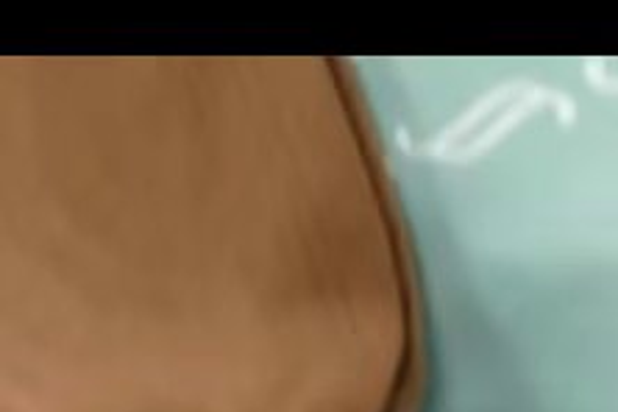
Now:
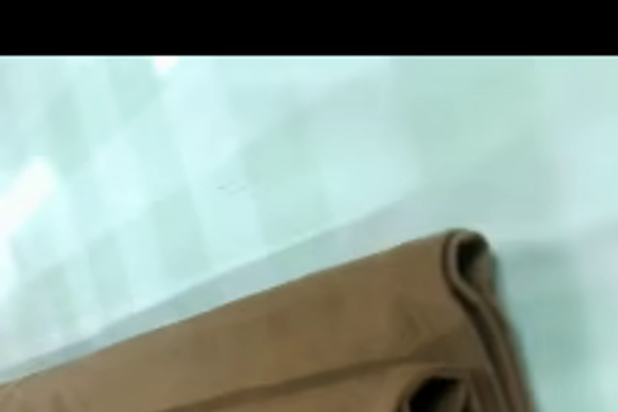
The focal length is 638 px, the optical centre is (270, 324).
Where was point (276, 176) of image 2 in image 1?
out of view
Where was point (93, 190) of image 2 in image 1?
out of view
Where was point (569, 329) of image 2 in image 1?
out of view
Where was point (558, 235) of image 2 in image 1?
out of view
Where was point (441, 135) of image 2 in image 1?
out of view
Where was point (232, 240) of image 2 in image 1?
out of view
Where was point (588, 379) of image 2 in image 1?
out of view
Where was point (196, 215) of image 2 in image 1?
out of view
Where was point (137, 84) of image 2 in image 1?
out of view
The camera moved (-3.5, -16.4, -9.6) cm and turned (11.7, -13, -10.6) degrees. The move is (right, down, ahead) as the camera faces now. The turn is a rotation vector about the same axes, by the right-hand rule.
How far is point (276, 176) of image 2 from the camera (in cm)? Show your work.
Match in image 1: out of view, so can't triangulate
Estimated depth ≈ 24.7 cm
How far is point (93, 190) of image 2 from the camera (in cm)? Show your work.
Match in image 1: out of view, so can't triangulate
Estimated depth ≈ 35.7 cm
